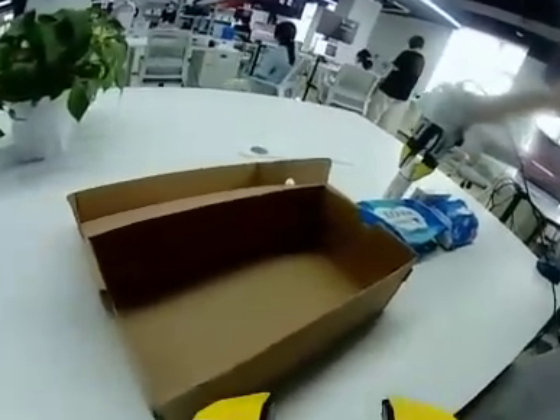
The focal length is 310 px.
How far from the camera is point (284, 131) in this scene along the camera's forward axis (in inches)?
32.78

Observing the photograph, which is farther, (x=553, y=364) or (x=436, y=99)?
(x=436, y=99)

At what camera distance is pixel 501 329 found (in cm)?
35.7

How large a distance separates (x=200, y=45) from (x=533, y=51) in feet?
14.375

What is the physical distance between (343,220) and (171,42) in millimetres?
3111

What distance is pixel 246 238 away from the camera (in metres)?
0.351

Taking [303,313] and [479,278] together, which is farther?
[479,278]

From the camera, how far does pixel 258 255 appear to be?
1.232ft

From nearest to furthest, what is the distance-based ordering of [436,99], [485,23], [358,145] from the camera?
[436,99] < [358,145] < [485,23]

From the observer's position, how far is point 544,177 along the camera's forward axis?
0.888 meters

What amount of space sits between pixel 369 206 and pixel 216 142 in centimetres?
36.1

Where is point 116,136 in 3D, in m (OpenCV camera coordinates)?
(-0.361, -0.170, 0.588)

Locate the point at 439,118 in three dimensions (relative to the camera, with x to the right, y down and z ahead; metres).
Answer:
(0.255, -0.162, 0.441)

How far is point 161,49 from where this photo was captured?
263.5cm

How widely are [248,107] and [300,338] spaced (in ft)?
2.848

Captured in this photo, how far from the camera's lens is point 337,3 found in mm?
4832

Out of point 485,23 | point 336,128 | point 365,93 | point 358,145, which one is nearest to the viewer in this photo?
point 358,145

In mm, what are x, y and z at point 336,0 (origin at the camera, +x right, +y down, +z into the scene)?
(877, -4149, 4877)

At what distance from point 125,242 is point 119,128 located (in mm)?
499

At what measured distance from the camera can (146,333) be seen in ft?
0.822

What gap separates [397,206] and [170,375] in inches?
18.19

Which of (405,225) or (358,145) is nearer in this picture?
(405,225)

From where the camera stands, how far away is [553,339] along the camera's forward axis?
42.38 inches
